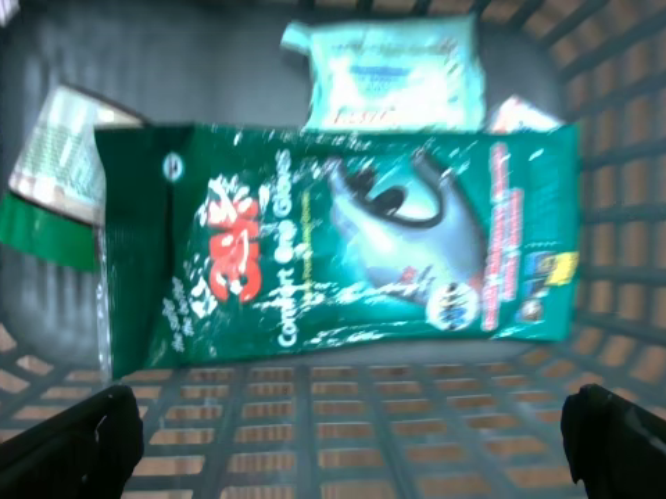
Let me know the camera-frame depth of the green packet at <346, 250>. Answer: Measured from the camera, the green packet at <346, 250> is 0.268 m away.
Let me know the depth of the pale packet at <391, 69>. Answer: Measured from the camera, the pale packet at <391, 69> is 0.275 m away.
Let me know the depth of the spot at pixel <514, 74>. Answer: Measured from the camera, the spot at pixel <514, 74> is 0.292 m away.
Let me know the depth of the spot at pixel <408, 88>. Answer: Measured from the camera, the spot at pixel <408, 88> is 0.274 m away.
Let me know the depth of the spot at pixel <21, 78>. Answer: Measured from the camera, the spot at pixel <21, 78> is 0.284 m away.
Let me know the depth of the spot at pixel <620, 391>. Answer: Measured from the camera, the spot at pixel <620, 391> is 0.232 m away.
